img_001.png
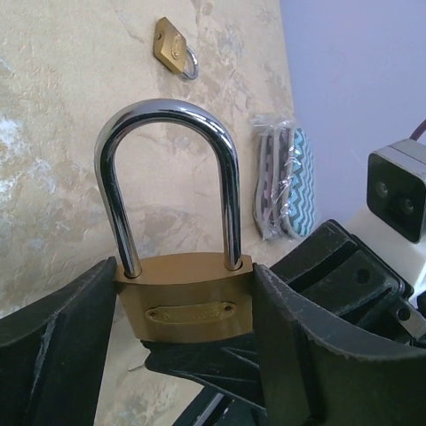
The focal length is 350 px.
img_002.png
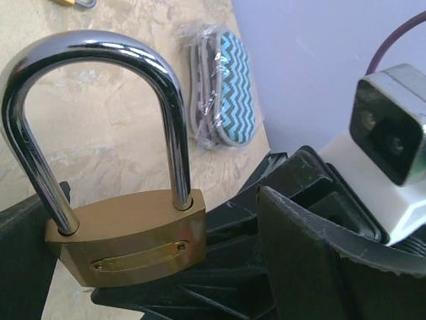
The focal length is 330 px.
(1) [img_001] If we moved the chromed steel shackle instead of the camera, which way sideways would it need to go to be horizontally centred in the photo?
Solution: right
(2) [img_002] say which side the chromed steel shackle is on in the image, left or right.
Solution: left
